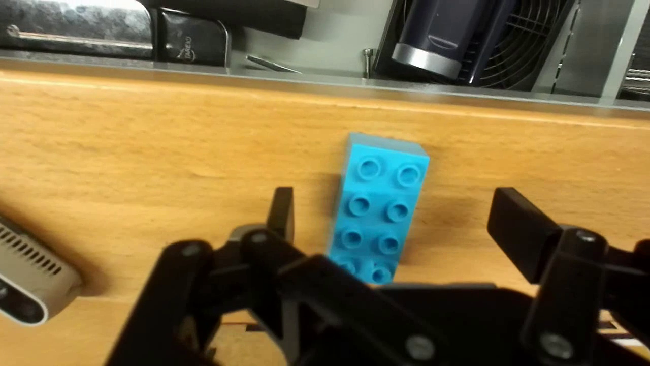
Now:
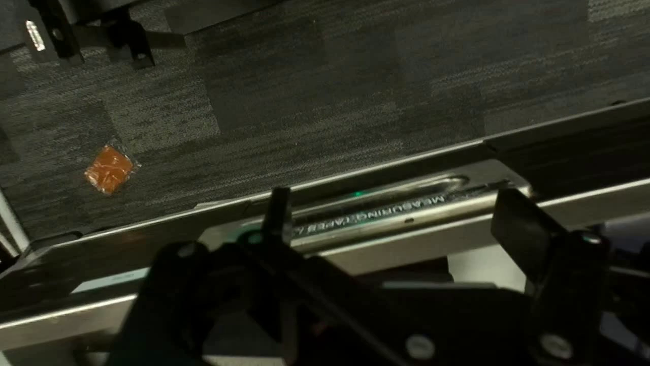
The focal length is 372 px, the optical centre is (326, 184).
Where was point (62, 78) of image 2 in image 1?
out of view
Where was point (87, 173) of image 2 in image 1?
out of view
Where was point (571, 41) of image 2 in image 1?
out of view
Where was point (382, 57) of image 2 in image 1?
out of view
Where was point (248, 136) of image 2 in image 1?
out of view
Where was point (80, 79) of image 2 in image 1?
out of view
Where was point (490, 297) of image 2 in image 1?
on the gripper
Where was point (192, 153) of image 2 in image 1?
out of view
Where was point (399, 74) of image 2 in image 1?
out of view
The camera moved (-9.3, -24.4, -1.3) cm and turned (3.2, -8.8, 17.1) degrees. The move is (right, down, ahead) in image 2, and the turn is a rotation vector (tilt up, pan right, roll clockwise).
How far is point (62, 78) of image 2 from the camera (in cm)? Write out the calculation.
In image 1: out of view, so can't triangulate
Depth by eye: about 104.9 cm
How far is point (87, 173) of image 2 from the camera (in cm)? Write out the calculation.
In image 1: out of view, so can't triangulate
Depth by eye: about 114.5 cm
